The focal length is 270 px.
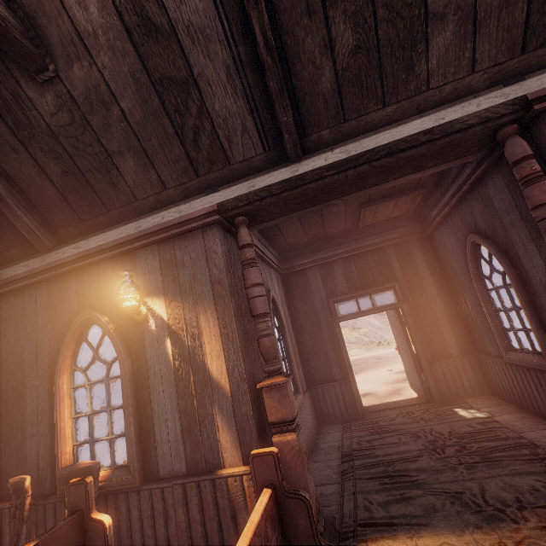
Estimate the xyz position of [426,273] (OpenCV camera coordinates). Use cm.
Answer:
(371, 1, 657)

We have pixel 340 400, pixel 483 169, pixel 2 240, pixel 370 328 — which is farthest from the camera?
pixel 370 328

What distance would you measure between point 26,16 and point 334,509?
6507 mm

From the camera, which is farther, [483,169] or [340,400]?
[340,400]

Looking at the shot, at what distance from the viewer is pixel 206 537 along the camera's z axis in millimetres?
2914

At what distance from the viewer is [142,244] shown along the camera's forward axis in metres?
3.77

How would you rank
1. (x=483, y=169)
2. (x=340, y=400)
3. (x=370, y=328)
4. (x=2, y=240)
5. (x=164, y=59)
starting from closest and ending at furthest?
(x=164, y=59) → (x=483, y=169) → (x=2, y=240) → (x=340, y=400) → (x=370, y=328)

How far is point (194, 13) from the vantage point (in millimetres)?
2848

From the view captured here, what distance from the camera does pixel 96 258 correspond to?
3.92 metres

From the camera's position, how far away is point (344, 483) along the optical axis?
378 cm

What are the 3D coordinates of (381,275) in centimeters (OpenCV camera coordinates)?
(271, 7, 681)

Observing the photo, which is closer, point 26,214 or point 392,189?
point 26,214

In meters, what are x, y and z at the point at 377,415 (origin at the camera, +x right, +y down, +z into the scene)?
(2.33, 3.19, 6.09)

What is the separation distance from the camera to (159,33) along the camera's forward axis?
2.94 m

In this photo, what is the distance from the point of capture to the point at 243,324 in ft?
11.8

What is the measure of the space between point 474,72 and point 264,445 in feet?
16.0

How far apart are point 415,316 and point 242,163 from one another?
5.33 meters

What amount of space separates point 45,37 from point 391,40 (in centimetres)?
375

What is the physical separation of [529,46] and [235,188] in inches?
142

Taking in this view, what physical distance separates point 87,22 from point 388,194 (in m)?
5.08

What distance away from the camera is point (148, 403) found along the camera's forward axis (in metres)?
3.40

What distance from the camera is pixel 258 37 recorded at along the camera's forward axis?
9.07 ft
